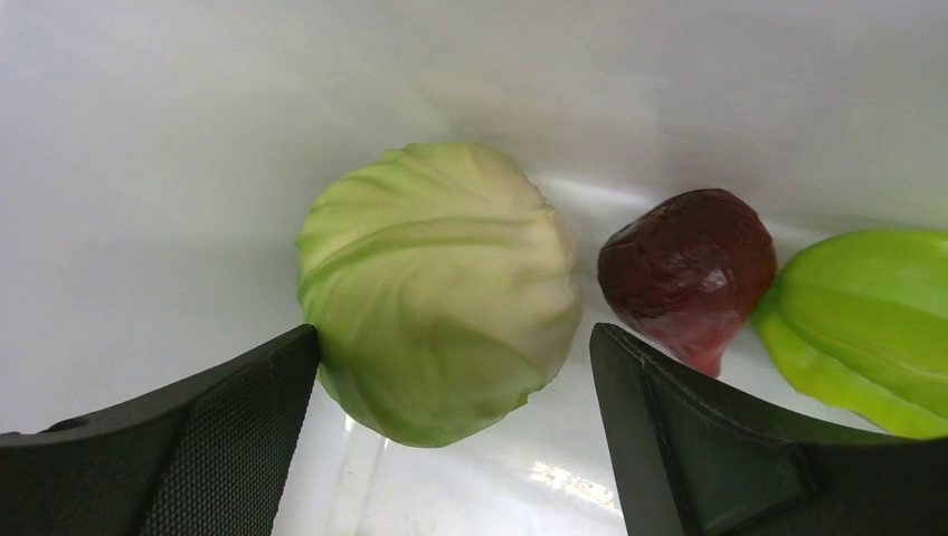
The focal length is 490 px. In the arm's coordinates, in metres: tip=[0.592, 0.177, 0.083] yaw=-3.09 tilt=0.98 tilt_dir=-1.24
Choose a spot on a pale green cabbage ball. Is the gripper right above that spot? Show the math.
Pale green cabbage ball: pixel (438, 288)
Going straight down, the gripper lands at: (454, 334)
Offset right in the picture ≈ 0.005 m (measured in the arm's xy plane; from this camera angle, the point appears left of the landing spot)
Offset up in the picture ≈ 0.014 m
Picture right, in the arm's axes = (cos(yaw), sin(yaw)) = (cos(-3.09), sin(-3.09)) = (-0.999, -0.052)
Picture up, in the arm's axes = (-sin(yaw), cos(yaw)) = (0.052, -0.999)
Move = offset right × picture right + offset up × picture up = 0.005 × (-0.999, -0.052) + 0.014 × (0.052, -0.999) = (-0.004, -0.014) m
Target = tip + move = (0.592, 0.177) + (-0.004, -0.014) = (0.588, 0.163) m
Length of the move = √((-0.004)² + (-0.014)²) = 0.015 m
Lined up (within 0.02 m)? 0.015 < 0.02, so yes
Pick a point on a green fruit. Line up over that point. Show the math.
Green fruit: pixel (866, 323)
Going straight down, the gripper lands at: (454, 334)
Offset right in the picture ≈ 0.107 m
Offset up in the picture ≈ 0.004 m
Picture right, in the arm's axes = (cos(yaw), sin(yaw)) = (cos(-3.09), sin(-3.09)) = (-0.999, -0.052)
Picture up, in the arm's axes = (-sin(yaw), cos(yaw)) = (0.052, -0.999)
Move = offset right × picture right + offset up × picture up = 0.107 × (-0.999, -0.052) + 0.004 × (0.052, -0.999) = (-0.107, -0.010) m
Target = tip + move = (0.592, 0.177) + (-0.107, -0.010) = (0.485, 0.167) m
Length of the move = √((-0.107)² + (-0.010)²) = 0.107 m
Lined up before the move (within 0.02 m)? 0.107 ≥ 0.02, so no
